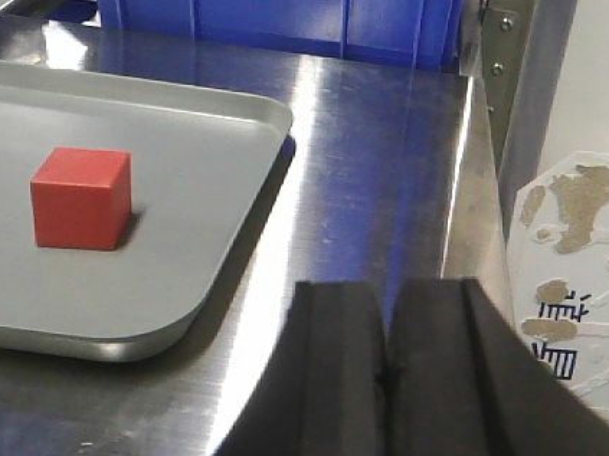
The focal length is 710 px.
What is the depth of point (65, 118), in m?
0.481
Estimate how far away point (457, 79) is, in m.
0.616
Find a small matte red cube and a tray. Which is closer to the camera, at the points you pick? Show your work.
Small matte red cube: at (79, 189), depth ≈ 34.5 cm
Tray: at (205, 146), depth ≈ 46.7 cm
Depths: 34.5 < 46.7
Answer: small matte red cube
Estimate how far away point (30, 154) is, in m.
0.437
